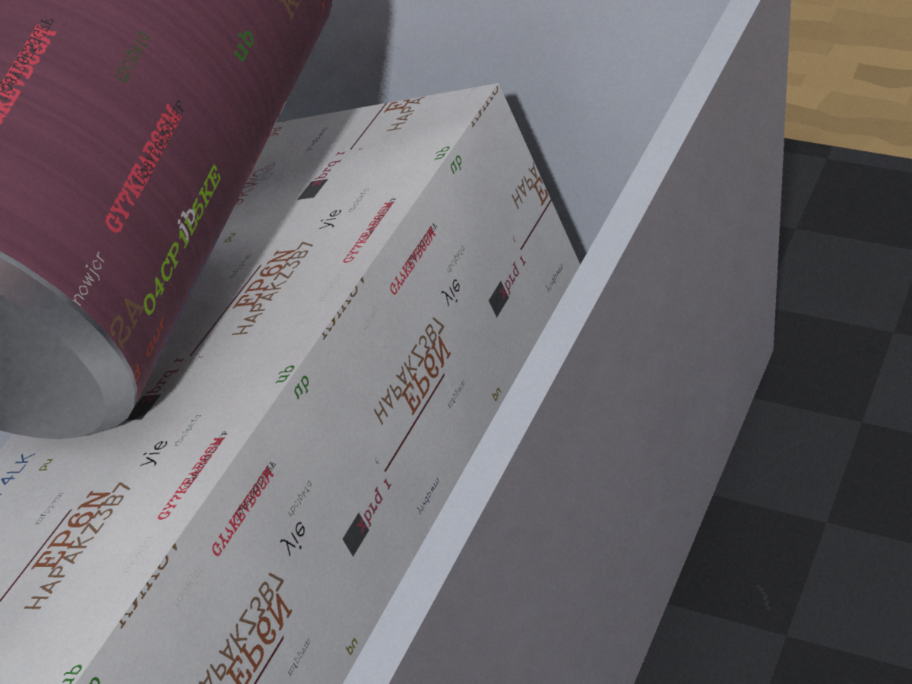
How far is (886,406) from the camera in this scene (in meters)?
0.426

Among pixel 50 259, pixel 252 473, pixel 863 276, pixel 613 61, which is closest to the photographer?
pixel 50 259

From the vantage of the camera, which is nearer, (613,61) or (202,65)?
(202,65)

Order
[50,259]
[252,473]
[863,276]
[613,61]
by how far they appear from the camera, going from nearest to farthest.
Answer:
1. [50,259]
2. [252,473]
3. [613,61]
4. [863,276]

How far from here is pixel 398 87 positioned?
43.0 cm

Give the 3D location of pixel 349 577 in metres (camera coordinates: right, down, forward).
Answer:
(-0.021, 0.046, 0.329)

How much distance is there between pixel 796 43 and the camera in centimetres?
167.7

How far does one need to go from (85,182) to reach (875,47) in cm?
147.0

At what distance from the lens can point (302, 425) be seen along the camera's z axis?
0.320m

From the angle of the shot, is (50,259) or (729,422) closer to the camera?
(50,259)

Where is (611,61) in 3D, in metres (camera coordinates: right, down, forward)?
(0.037, -0.066, 0.399)

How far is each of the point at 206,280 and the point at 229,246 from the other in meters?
0.013

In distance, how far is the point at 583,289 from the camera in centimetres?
28.3

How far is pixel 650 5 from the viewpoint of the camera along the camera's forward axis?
384mm

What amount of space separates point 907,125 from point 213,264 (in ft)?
4.226

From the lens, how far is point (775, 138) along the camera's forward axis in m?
0.391

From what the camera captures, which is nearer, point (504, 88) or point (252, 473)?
point (252, 473)

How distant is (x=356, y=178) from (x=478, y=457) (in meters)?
0.135

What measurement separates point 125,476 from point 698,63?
13.6 centimetres

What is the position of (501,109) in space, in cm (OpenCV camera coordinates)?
(1.1, -5.3, 38.8)

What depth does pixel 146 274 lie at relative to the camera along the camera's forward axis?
0.303m

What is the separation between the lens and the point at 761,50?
0.359 metres

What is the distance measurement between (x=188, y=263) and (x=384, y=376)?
0.050m
